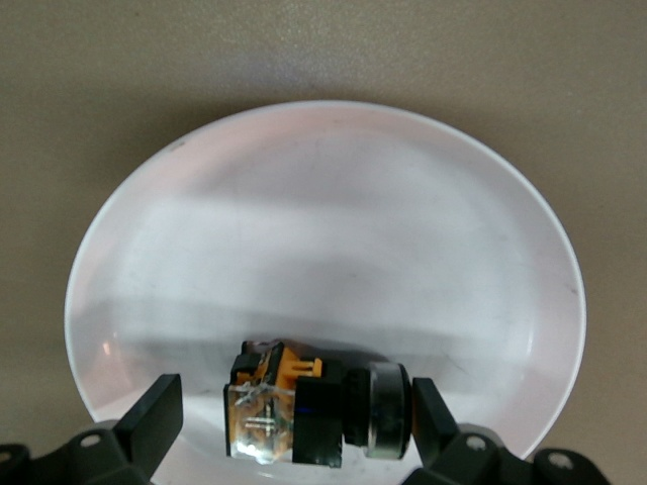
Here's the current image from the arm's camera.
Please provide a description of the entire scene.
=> A pale, round dish rests on a plain brownish surface. Within its lower part lies a component with a black, orange and transparent body and a round, silver-rimmed end. Two black gripper fingers extend into view from the lower corners of the image.
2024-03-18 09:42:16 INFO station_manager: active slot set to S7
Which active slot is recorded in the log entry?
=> The recorded active slot is S7.
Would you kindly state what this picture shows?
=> The picture shows a black, orange and transparent component lying in a pale, round dish, with black gripper fingers on either side of it.
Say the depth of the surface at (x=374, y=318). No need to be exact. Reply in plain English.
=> The estimated depth of the surface at (x=374, y=318) from the camera is 6 inches.
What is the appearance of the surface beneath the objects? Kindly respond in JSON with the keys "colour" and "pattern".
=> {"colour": "brownish beige", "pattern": "plain"}
